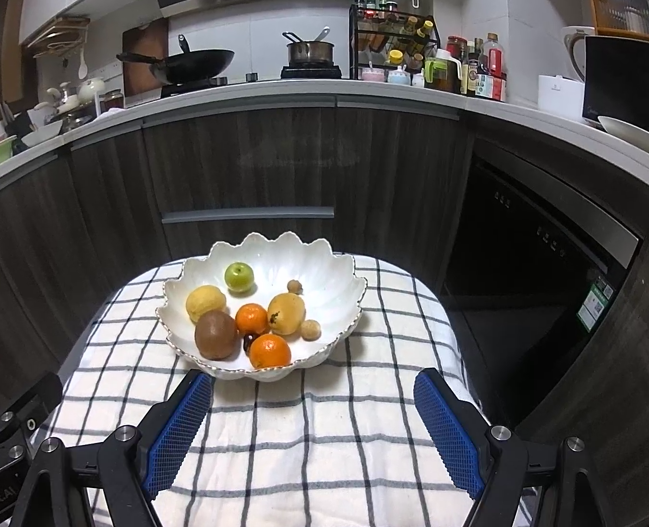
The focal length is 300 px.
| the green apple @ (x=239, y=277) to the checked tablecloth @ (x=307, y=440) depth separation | 17.5 cm |
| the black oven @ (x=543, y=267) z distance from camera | 47.3 cm |
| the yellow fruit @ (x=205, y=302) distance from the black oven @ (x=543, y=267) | 60.7 cm |
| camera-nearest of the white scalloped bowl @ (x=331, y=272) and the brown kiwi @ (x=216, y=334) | the brown kiwi |
